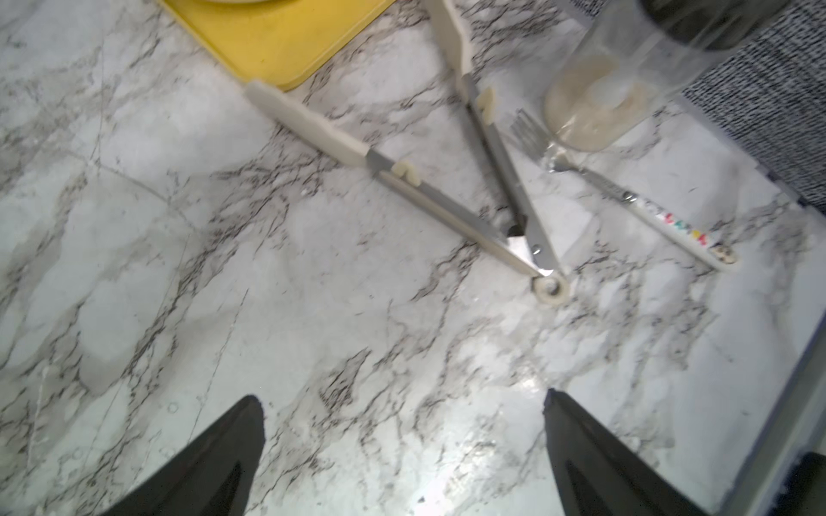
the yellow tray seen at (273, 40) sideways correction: left: 4.1 in
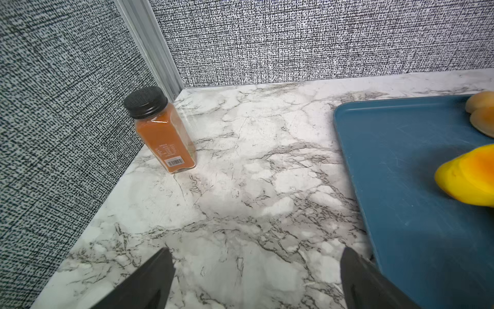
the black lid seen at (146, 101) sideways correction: left: 4.5 in
